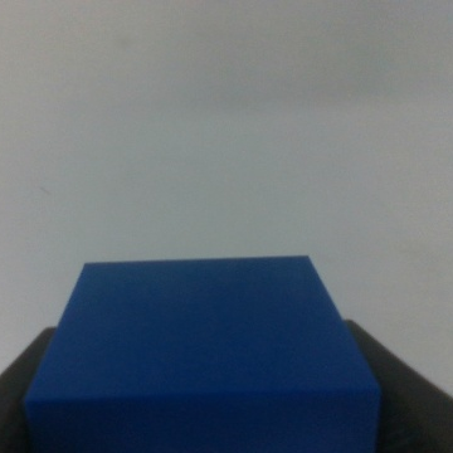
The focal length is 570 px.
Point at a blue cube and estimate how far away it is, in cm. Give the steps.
Location: (204, 363)
Edge pixels: (45, 354), (360, 354)
Apparent size = 360 - 45 = 315 px
Real size ~ 5.6 cm
Distance from the camera = focal length * real size / apparent size = 570 * 5.6 / 315 = 10.1 cm
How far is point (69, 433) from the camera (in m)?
0.089
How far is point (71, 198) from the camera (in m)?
0.209
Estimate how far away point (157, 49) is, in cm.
19.2
